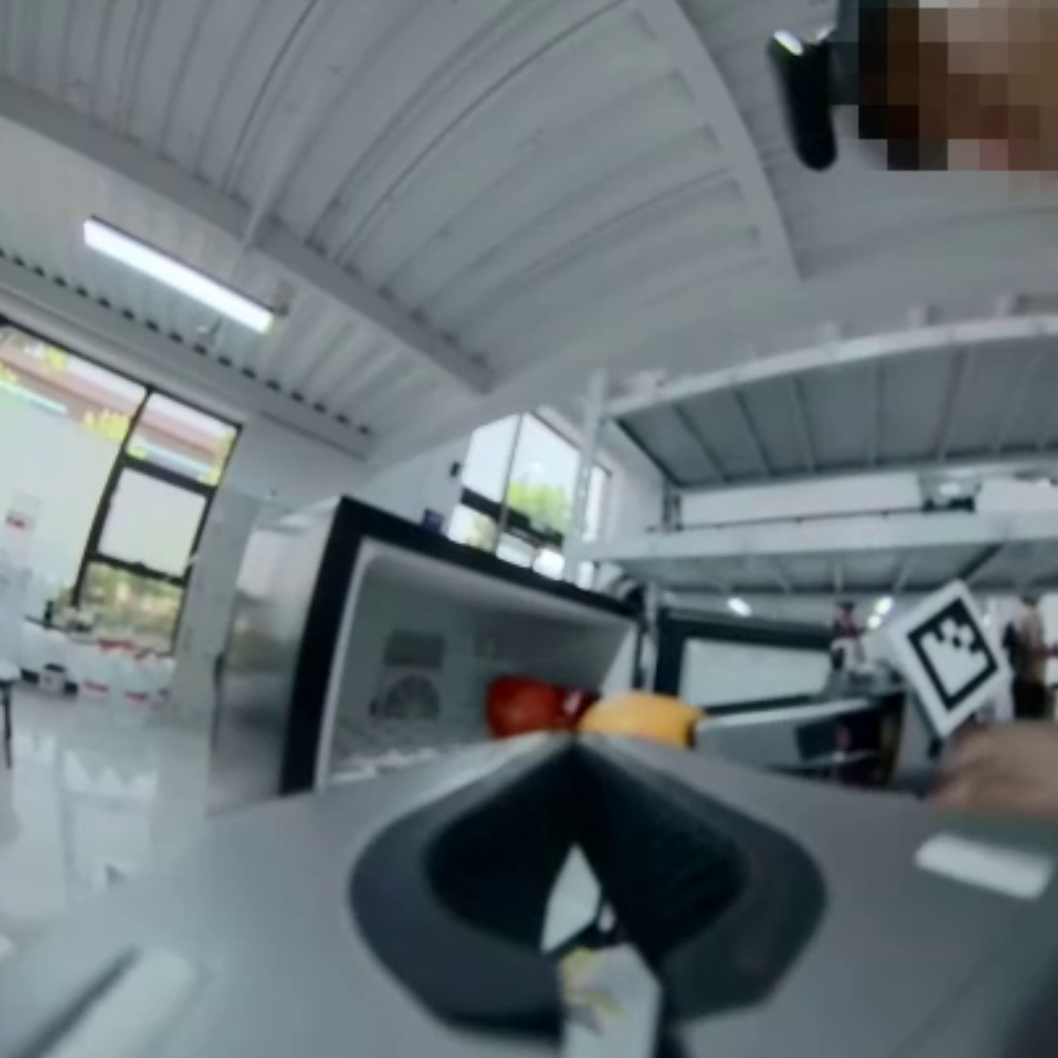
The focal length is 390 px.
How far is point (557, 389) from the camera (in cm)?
234.6
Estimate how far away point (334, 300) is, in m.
1.77
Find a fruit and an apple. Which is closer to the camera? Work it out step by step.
Fruit: at (634, 715), depth ~ 21.4 cm
Apple: at (529, 702), depth ~ 39.1 cm
Compare the depths: 21.4 < 39.1
Closer to the camera: fruit
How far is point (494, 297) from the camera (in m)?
1.97
